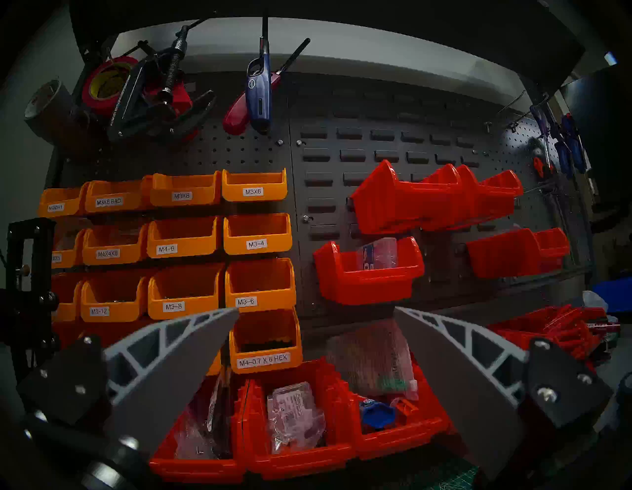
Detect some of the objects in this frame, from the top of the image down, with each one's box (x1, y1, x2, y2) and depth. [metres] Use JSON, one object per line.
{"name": "red plastic bin", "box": [351, 160, 464, 235], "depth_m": 0.324}
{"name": "red plastic bin", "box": [449, 165, 523, 229], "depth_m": 0.312}
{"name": "orange plastic bin", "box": [150, 171, 221, 207], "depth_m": 0.314}
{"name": "orange plastic bin", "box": [147, 216, 223, 258], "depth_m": 0.353}
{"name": "orange plastic bin", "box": [82, 224, 148, 265], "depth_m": 0.312}
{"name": "red plastic bin", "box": [467, 228, 570, 279], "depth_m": 0.343}
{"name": "red plastic bin", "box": [314, 237, 425, 305], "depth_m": 0.249}
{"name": "orange plastic bin", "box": [225, 258, 296, 312], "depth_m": 0.391}
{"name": "orange plastic bin", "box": [148, 263, 224, 320], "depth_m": 0.340}
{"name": "orange plastic bin", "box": [81, 270, 151, 323], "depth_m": 0.332}
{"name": "orange plastic bin", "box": [229, 308, 303, 374], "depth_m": 0.354}
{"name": "clear plastic bag", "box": [327, 319, 418, 400], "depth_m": 0.301}
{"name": "red plastic bin", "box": [242, 359, 355, 480], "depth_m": 0.254}
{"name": "red plastic bin", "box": [349, 363, 450, 460], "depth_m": 0.228}
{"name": "red plastic bin", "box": [149, 376, 249, 484], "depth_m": 0.168}
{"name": "clear plastic bag", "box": [267, 382, 325, 454], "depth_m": 0.266}
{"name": "blue plastic part", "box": [359, 399, 396, 429], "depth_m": 0.239}
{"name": "clear plastic bag", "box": [175, 409, 216, 460], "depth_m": 0.214}

